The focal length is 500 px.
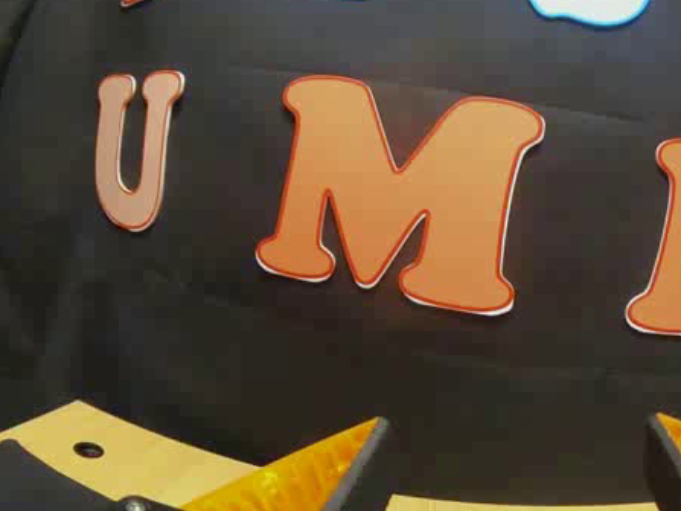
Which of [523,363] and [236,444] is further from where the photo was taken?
[236,444]

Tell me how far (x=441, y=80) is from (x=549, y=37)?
0.175m

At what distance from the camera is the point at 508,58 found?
1.941ft

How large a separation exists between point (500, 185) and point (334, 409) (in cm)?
43.4

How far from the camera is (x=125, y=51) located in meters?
0.767

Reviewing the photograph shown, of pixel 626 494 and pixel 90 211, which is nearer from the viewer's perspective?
pixel 626 494

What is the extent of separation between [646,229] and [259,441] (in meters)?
0.697

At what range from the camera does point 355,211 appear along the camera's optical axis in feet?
2.089

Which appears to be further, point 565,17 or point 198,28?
point 198,28

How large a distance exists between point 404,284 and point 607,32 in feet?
1.649

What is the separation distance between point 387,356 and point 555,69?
0.507 meters

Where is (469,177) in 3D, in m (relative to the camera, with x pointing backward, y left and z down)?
(-0.601, -0.164, -0.113)

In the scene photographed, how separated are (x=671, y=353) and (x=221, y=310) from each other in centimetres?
66.3

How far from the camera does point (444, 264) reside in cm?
61.4

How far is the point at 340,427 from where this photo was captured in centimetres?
70.1

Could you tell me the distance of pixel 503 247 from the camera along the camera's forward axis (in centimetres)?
60.1

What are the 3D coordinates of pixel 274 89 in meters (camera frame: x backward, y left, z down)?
(-0.676, 0.108, -0.264)

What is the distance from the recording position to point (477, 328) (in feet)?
2.041

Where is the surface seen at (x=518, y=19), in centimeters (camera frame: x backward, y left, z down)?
(-58.8, -23.3, -38.4)

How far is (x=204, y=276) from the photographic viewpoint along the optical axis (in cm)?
73.0

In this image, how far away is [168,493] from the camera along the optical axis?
0.630 m
